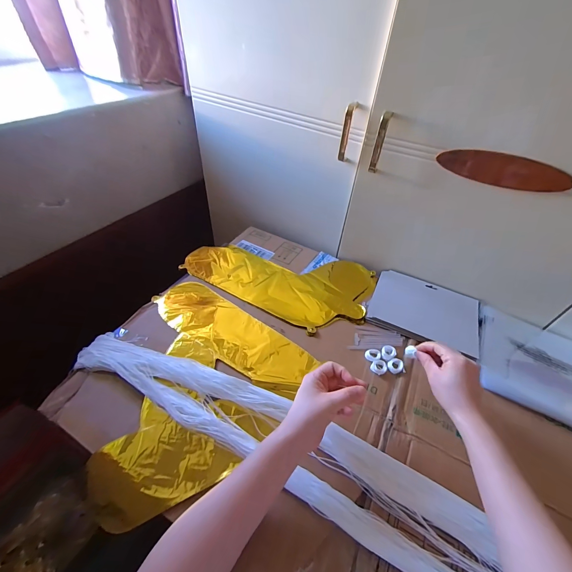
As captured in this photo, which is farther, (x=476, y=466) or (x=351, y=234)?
(x=351, y=234)

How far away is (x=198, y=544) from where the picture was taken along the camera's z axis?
0.954 feet

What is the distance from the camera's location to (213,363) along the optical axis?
482mm

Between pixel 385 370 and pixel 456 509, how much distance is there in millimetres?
195

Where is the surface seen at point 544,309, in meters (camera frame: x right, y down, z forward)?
(0.516, 0.048, 0.562)

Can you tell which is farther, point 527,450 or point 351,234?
point 351,234

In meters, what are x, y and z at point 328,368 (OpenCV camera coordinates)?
(0.056, 0.110, 0.377)

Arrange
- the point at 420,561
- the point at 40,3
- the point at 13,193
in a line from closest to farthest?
the point at 420,561, the point at 13,193, the point at 40,3

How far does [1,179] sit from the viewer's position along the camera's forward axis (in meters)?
0.541

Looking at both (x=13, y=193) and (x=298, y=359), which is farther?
(x=13, y=193)

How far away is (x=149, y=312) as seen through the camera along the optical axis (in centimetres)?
54.4

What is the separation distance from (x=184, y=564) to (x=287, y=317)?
1.194ft

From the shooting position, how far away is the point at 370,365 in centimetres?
49.4

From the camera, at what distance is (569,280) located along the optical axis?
0.512m

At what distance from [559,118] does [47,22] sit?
1441 mm

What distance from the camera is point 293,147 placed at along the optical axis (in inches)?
32.91

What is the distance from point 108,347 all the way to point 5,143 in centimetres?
44.2

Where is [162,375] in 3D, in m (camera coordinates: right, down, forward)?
(-0.196, 0.142, 0.446)

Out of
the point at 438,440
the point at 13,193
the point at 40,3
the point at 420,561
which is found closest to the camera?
the point at 420,561

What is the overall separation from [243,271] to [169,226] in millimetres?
545

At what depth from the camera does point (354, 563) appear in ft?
1.081

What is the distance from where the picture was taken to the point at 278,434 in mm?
330

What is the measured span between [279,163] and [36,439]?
41.66 inches
